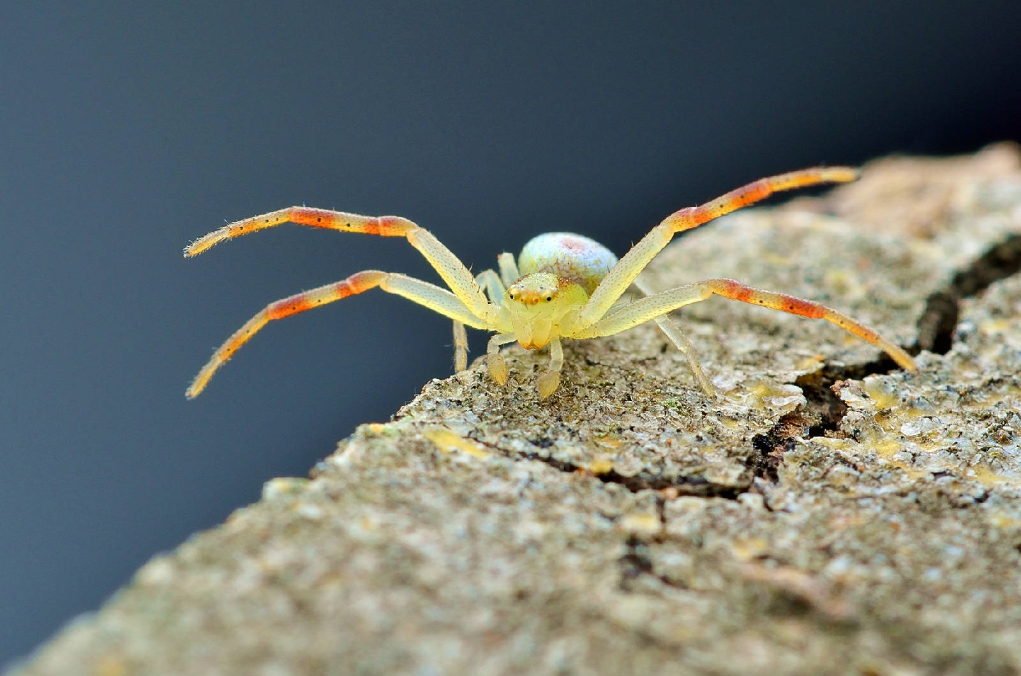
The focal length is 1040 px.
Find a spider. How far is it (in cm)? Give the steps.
Position in the image: (542, 284)
Opposite edges: (185, 253), (894, 345)
Size in the image = sqrt((894 - 185)^2 + (345 - 253)^2) = 715 px
Actual size ≈ 1.6 cm
Depth = focal length * actual size / size in the image = 1040 * 1.6 / 715 = 2.3 cm
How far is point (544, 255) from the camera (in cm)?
2.5
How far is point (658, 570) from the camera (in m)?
0.017
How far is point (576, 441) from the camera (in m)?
0.020
